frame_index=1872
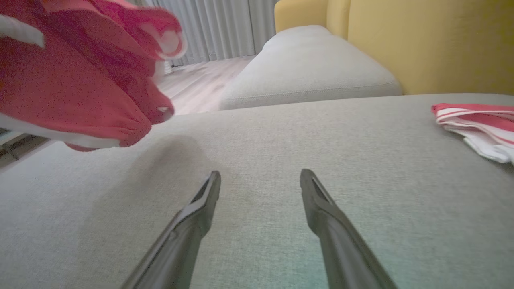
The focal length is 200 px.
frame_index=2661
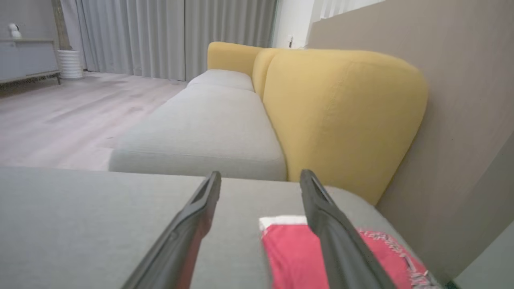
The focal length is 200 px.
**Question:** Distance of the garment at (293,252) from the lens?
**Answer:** 8.8 inches

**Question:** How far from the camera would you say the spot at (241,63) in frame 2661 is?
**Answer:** 101.6 inches

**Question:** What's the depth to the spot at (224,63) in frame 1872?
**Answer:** 126.4 inches

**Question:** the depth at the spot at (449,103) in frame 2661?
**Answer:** 19.1 inches

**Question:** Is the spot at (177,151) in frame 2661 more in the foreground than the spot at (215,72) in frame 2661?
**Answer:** Yes

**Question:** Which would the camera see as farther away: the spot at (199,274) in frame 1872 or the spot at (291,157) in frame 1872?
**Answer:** The spot at (291,157) in frame 1872

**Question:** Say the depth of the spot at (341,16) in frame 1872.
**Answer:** 54.3 inches

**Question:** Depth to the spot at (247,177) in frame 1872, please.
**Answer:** 8.6 inches

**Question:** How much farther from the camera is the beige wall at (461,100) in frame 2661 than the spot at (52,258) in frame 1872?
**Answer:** 10.7 inches

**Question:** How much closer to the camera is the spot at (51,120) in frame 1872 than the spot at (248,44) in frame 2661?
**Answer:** 124.1 inches

